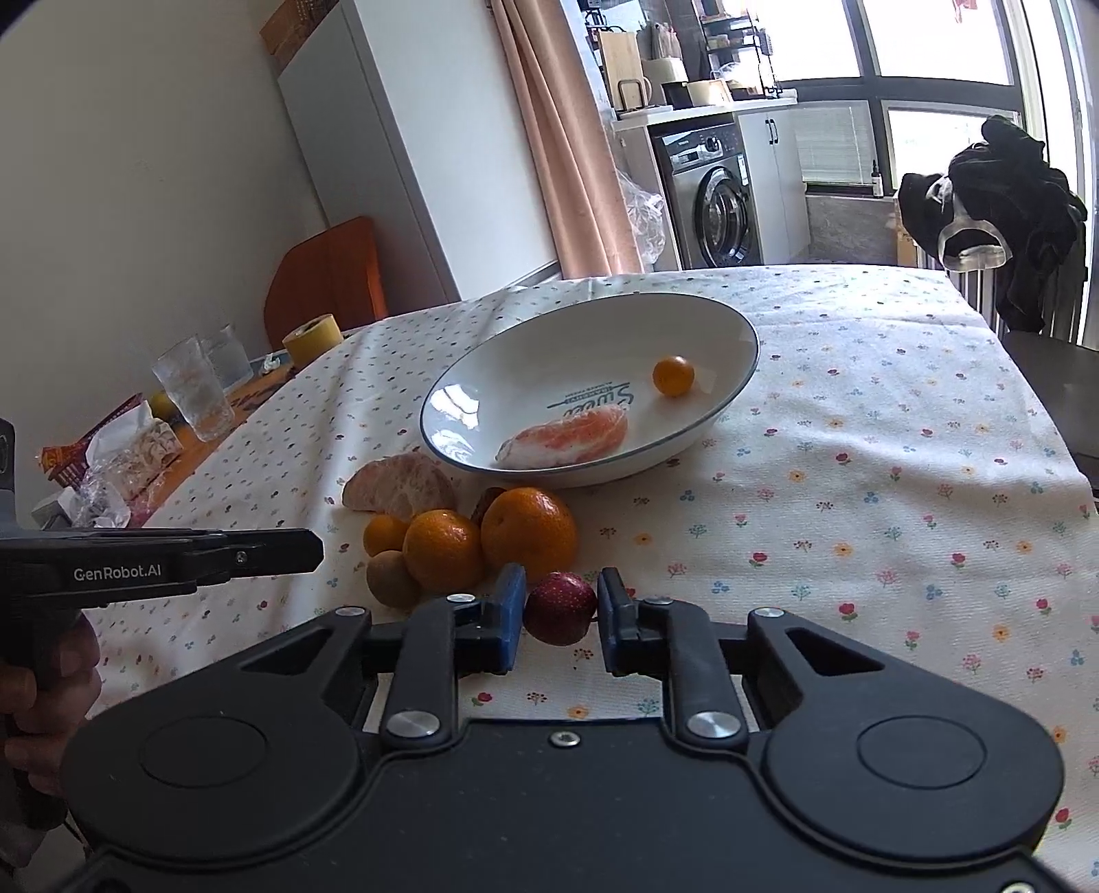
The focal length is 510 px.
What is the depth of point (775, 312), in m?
0.373
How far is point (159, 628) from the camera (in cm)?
26.2
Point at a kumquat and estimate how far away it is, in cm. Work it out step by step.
Position in the image: (674, 375)
Endpoints: (652, 377), (694, 377)
Span in the image = 694 - 652 = 42 px
Real span ≈ 2.6 cm
Depth = focal length * real span / span in the image = 510 * 2.6 / 42 = 31.6 cm
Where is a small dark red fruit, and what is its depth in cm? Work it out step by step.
Position in the image: (560, 608)
Endpoints: (555, 646), (565, 571)
Span in the image = sqrt((565 - 555)^2 + (646 - 571)^2) = 76 px
Real span ≈ 1.9 cm
Depth = focal length * real span / span in the image = 510 * 1.9 / 76 = 12.8 cm
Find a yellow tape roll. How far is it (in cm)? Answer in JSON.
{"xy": [313, 341], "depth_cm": 60.9}
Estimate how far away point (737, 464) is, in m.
0.249
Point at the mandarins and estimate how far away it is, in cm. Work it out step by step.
Position in the image: (529, 533)
Endpoints: (483, 518), (577, 551)
Span in the image = sqrt((577 - 483)^2 + (551 - 518)^2) = 100 px
Real span ≈ 4.3 cm
Depth = focal length * real span / span in the image = 510 * 4.3 / 100 = 21.9 cm
